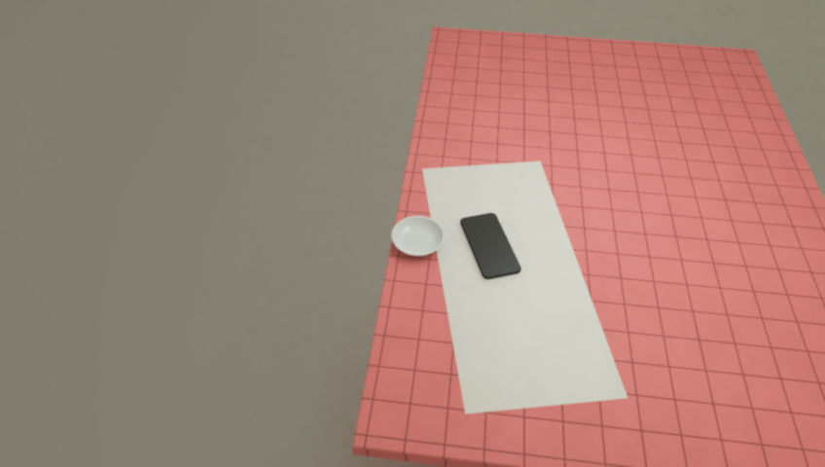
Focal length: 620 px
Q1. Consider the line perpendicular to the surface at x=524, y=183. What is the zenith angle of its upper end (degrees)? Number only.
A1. 0

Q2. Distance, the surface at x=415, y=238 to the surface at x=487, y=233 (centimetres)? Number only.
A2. 13.2

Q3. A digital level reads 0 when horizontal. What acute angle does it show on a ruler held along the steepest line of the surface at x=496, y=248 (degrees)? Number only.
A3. 0

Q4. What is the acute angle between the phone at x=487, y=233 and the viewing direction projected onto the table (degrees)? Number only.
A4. 15

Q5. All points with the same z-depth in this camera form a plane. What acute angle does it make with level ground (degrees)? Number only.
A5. 42

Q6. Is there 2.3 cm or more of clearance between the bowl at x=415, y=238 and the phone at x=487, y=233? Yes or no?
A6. Yes.

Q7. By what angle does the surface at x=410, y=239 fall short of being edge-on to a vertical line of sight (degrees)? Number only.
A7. 90

